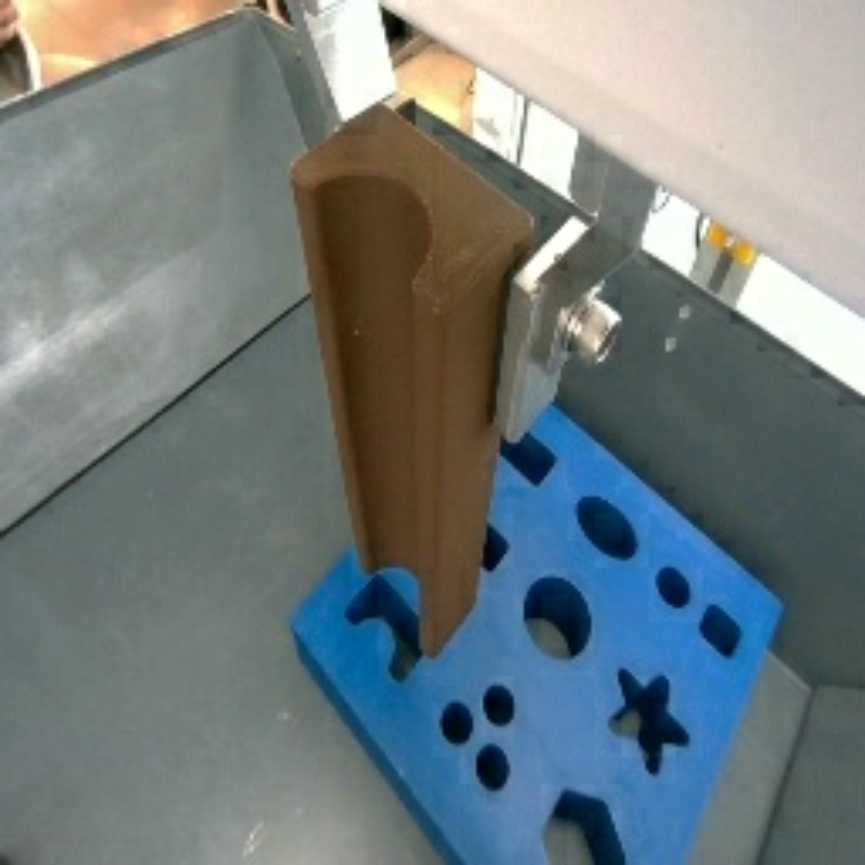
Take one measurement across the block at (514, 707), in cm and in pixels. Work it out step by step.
Physical size ≈ 24.8 cm
Edge pixels: (400, 790), (726, 555)
Apparent size = sqrt((726 - 400)^2 + (790 - 555)^2) = 402 px
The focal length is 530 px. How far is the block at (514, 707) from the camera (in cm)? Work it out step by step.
Distance = focal length * physical size / apparent size = 530 * 24.8 / 402 = 32.7 cm
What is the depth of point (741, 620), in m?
0.340
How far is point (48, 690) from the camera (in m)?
0.350
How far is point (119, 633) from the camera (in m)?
0.371
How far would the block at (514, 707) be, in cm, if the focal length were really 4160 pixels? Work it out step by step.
Distance = focal length * physical size / apparent size = 4160 * 24.8 / 402 = 256.6 cm
